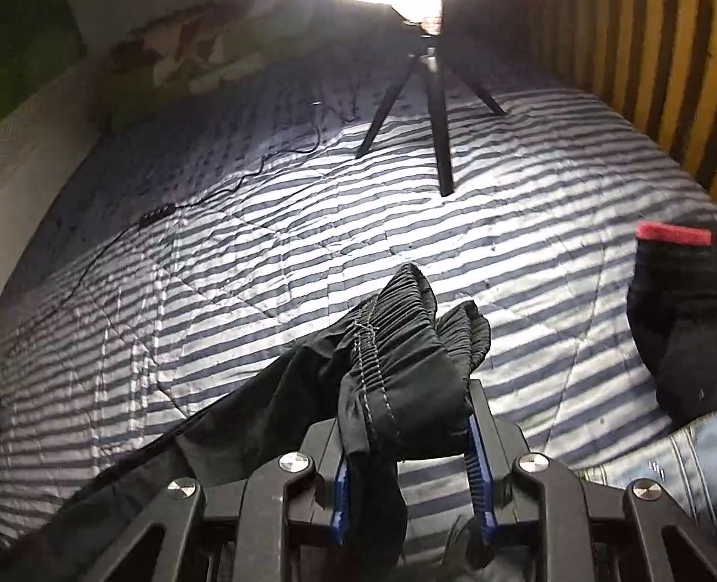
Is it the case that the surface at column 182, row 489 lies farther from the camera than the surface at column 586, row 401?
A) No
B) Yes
A)
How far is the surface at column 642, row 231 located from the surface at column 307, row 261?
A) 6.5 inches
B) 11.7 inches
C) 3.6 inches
B)
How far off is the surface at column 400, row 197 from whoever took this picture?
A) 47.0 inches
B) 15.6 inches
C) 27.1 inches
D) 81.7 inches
B)
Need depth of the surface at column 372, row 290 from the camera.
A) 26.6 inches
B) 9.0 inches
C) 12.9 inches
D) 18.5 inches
C)
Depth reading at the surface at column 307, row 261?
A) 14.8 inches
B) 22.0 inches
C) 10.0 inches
A)
